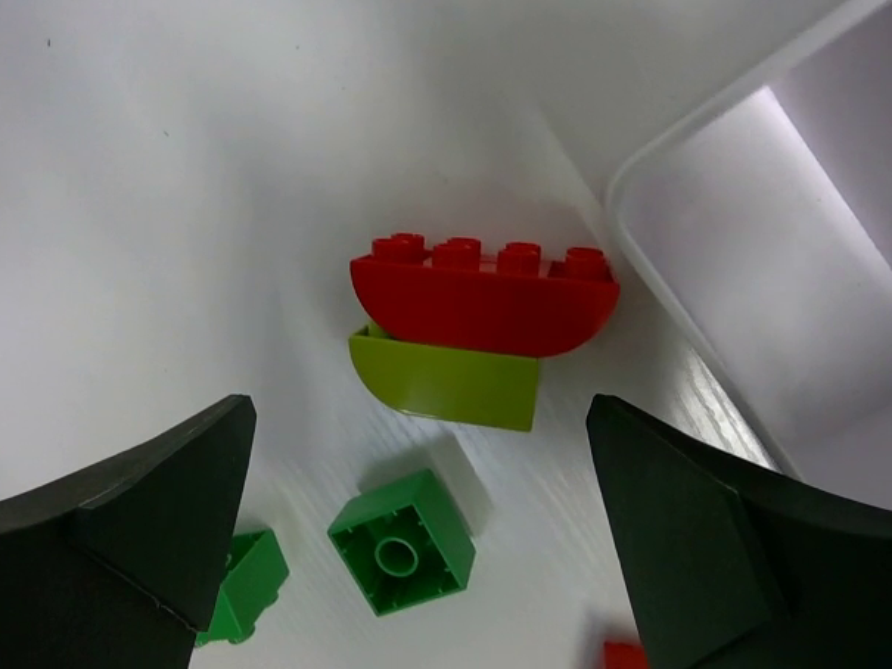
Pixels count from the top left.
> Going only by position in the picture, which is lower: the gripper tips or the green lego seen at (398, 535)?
In the picture, the green lego seen at (398, 535) appears lower than the gripper tips.
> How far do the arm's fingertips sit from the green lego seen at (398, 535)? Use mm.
45mm from the fingertips.
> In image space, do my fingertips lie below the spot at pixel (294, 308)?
Yes.
